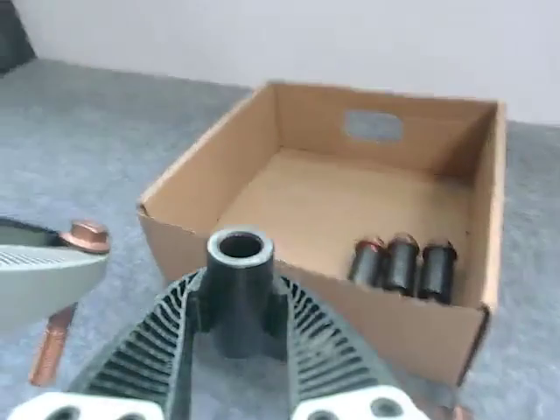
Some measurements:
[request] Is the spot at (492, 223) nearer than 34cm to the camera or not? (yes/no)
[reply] Yes.
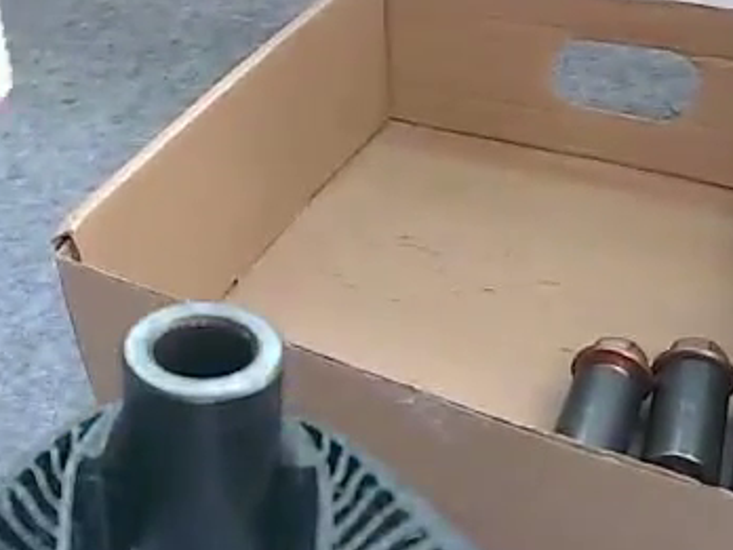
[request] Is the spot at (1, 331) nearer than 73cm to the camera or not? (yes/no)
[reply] Yes.
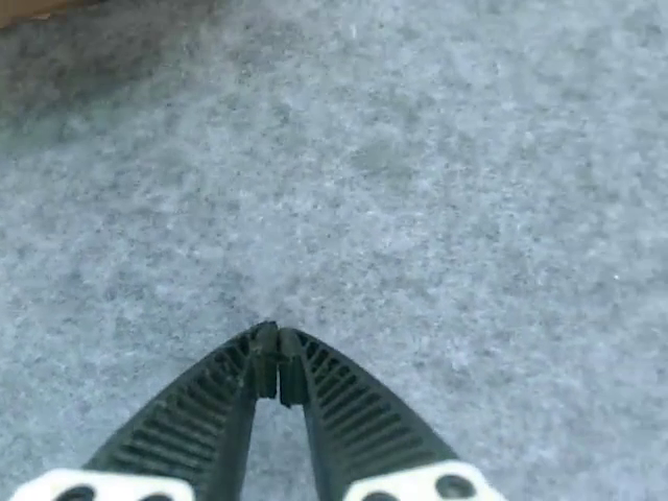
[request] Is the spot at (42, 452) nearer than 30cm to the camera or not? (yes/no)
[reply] Yes.
